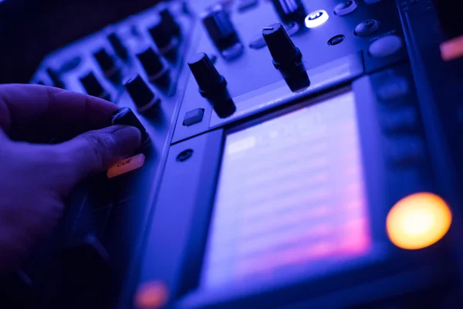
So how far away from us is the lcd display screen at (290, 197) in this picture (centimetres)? 34.7 cm
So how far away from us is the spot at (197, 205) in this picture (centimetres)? 36.9 cm
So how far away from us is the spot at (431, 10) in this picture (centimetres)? 38.5 cm
